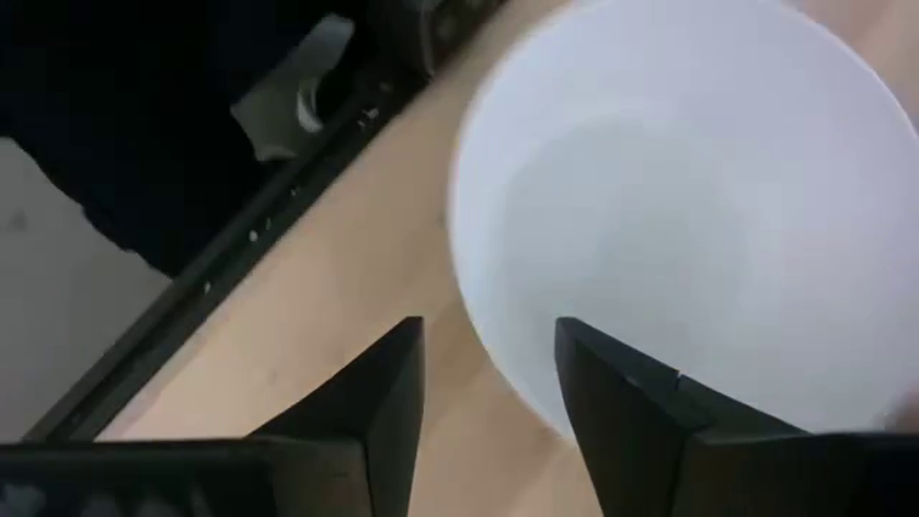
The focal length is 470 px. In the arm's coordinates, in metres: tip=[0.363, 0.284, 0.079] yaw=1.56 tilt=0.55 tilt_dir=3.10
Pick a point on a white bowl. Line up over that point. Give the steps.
White bowl: pixel (684, 188)
Spot straight below the gripper: (480, 338)
Offset right in the picture ≈ 0.081 m
Offset up in the picture ≈ 0.059 m
Picture right, in the arm's axes = (cos(yaw), sin(yaw)) = (cos(1.56), sin(1.56)) = (0.011, 1.000)
Picture up, in the arm's axes = (-sin(yaw), cos(yaw)) = (-1.000, 0.011)
Move = offset right · picture right + offset up · picture up = 0.081 · (0.011, 1.000) + 0.059 · (-1.000, 0.011) = (-0.058, 0.082) m
New position = tip + move = (0.363, 0.284) + (-0.058, 0.082) = (0.305, 0.366) m
Distance to move = √((-0.058)² + 0.082²) = 0.100 m
Lined up already (within 0.02 m)? 0.100 ≥ 0.02, so no
